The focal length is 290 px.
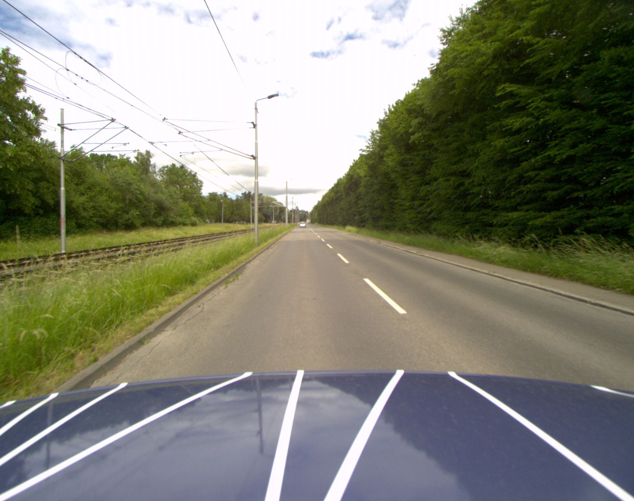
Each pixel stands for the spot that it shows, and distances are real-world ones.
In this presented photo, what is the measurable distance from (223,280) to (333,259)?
5.74m

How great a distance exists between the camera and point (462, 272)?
10.2m

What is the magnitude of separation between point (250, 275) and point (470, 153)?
1376cm

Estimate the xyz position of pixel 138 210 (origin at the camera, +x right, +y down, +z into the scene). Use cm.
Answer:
(-2195, -483, 3471)

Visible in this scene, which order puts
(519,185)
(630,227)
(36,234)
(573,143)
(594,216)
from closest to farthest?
1. (630,227)
2. (594,216)
3. (573,143)
4. (519,185)
5. (36,234)

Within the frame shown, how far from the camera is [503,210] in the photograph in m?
13.9

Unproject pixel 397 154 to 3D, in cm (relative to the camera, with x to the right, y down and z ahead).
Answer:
(649, -778, 2355)

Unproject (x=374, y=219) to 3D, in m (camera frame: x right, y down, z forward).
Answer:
(7.89, -4.35, 40.86)

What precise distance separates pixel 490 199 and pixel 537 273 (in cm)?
728

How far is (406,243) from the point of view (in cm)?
2114

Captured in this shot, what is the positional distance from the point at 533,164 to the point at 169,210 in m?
53.0

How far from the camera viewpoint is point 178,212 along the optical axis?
156ft

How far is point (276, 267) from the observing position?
11.1 meters

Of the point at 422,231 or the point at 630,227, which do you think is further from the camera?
the point at 422,231

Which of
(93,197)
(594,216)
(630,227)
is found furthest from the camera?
(93,197)

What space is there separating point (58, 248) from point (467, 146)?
24.7 metres

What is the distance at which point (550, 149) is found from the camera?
36.7ft

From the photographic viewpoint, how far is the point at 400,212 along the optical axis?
93.2 ft

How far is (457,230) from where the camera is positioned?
698 inches

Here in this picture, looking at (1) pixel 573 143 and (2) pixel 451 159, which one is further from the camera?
(2) pixel 451 159

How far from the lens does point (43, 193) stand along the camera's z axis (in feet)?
65.3

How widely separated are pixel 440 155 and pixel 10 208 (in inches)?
1122

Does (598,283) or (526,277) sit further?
(526,277)
